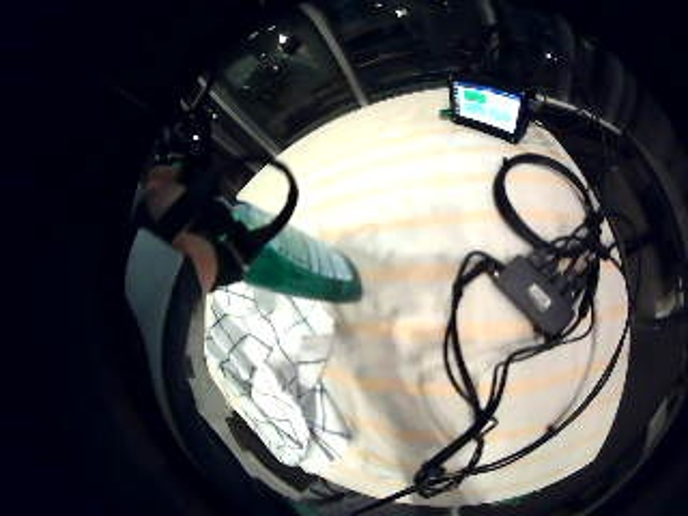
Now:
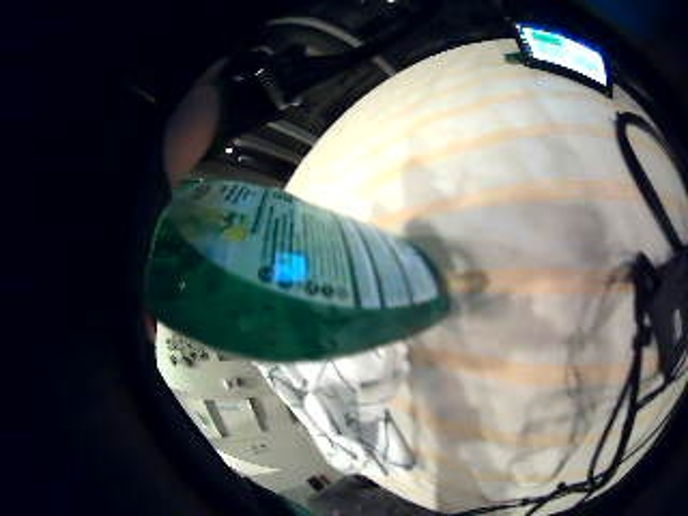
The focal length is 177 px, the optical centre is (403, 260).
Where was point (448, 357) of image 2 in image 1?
[360, 327]
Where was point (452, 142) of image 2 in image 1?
[378, 184]
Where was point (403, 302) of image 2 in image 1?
[329, 274]
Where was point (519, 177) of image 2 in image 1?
[413, 212]
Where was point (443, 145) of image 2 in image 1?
[372, 185]
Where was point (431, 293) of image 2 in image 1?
[347, 277]
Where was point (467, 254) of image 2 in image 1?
[373, 259]
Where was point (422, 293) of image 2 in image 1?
[341, 276]
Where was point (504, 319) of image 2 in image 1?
[394, 298]
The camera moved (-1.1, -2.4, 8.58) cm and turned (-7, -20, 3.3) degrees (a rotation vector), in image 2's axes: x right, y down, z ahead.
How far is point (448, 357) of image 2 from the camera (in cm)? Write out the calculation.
In image 1: (360, 327)
Lens distortion: too large to triangulate
Depth by eye ≈ 12.5 cm
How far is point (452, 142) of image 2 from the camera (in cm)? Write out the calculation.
In image 1: (378, 184)
Lens distortion: too large to triangulate
Depth by eye ≈ 15.8 cm
